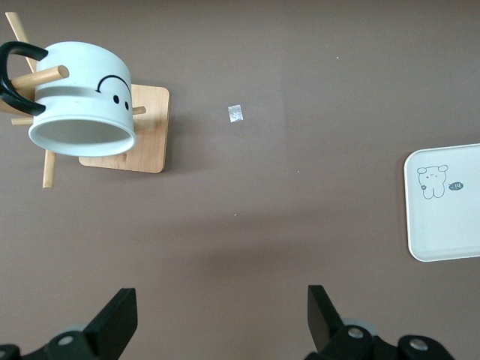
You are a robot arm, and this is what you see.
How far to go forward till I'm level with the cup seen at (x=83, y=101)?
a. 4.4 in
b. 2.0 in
a.
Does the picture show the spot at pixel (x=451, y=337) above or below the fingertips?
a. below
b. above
a.
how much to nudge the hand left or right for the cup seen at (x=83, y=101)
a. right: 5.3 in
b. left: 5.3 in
b.
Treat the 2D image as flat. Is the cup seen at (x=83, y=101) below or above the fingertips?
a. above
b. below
a.
